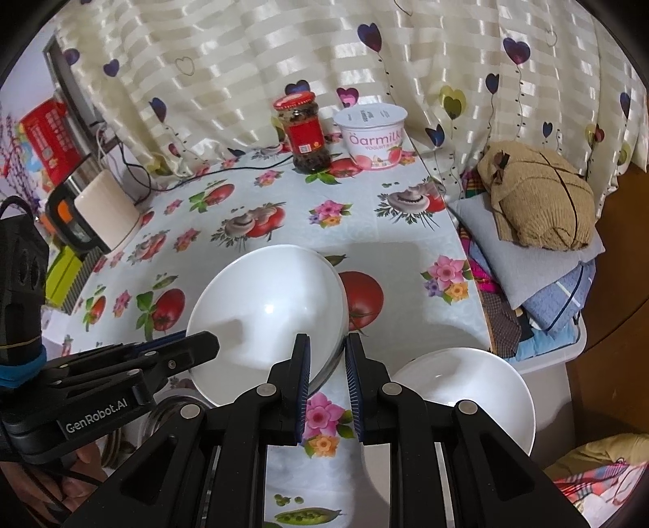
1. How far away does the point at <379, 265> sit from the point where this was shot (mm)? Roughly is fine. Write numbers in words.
two hundred fifty-nine millimetres
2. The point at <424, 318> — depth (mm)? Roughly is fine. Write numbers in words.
two hundred thirteen millimetres
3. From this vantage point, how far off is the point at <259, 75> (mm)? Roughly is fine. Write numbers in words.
three hundred fifty-four millimetres
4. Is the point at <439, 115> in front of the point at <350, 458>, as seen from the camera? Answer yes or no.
no
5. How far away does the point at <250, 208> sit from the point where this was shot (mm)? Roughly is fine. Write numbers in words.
three hundred eighty millimetres
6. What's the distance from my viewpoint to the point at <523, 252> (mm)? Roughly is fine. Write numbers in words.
three hundred seventy-three millimetres
